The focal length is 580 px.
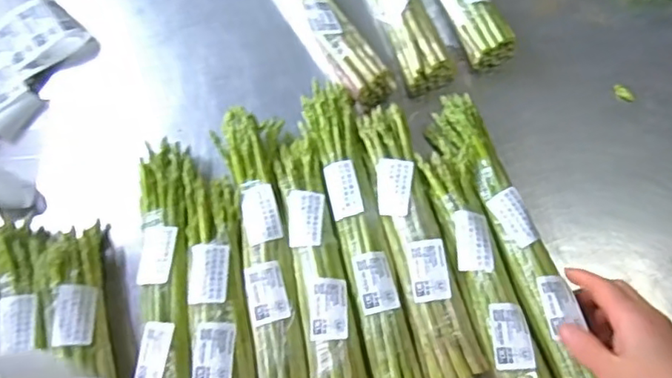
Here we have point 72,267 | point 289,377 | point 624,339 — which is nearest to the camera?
point 624,339

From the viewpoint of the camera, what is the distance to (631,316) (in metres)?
0.398

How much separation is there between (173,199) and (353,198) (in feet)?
0.546

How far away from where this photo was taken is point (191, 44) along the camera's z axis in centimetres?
63.4

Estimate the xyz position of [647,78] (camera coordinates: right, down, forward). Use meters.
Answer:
(0.310, -0.110, 0.547)

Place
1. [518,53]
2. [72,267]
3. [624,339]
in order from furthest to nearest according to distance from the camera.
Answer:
[518,53], [72,267], [624,339]

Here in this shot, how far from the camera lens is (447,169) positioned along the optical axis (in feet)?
1.633

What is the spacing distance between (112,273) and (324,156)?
0.732ft

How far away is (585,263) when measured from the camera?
50.3cm

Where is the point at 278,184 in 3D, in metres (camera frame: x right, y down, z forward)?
(-0.051, -0.004, 0.529)

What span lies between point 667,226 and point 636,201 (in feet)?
0.113

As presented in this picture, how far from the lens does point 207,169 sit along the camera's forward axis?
0.577 meters

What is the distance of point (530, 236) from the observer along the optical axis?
18.69 inches

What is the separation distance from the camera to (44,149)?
23.50 inches

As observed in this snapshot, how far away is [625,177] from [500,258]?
0.165 metres

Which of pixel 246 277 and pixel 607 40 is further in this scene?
pixel 607 40

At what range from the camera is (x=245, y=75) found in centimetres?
62.0

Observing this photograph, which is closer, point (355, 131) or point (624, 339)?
point (624, 339)

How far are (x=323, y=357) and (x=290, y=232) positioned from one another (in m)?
0.110

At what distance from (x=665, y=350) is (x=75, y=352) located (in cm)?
44.9

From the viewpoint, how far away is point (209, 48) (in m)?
0.633

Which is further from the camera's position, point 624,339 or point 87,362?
point 87,362

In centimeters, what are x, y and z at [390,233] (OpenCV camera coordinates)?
(4.9, 3.9, 50.2)
